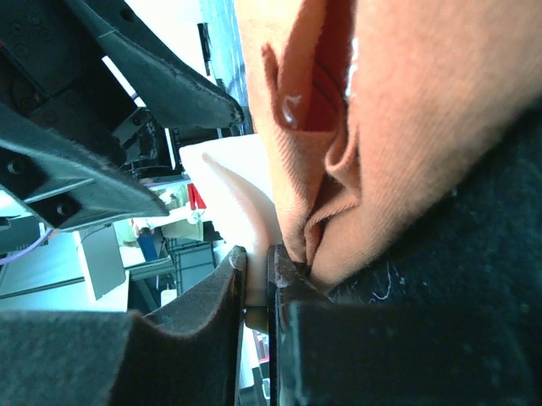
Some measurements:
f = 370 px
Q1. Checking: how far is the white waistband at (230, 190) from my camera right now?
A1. Approximately 5.9 inches.

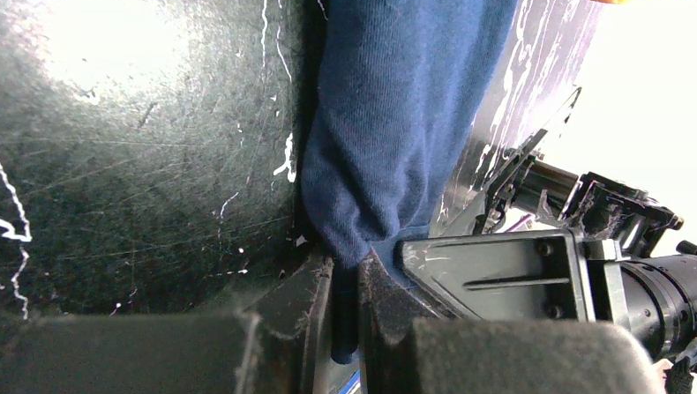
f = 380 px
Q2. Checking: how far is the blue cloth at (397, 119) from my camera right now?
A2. Approximately 4.6 inches.

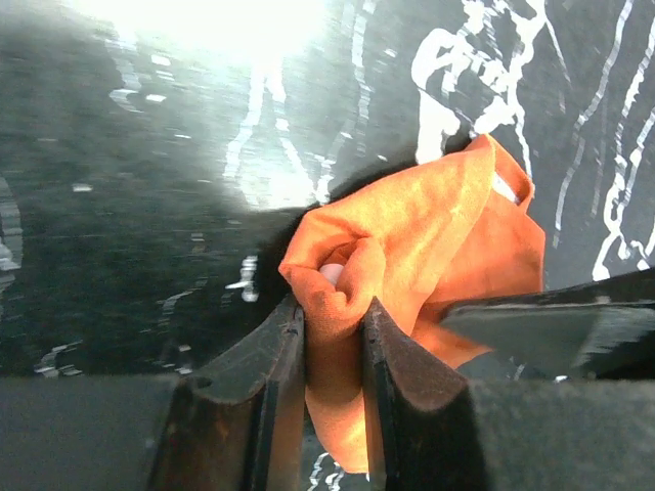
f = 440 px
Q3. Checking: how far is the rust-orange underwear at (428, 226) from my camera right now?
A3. Approximately 5.9 inches.

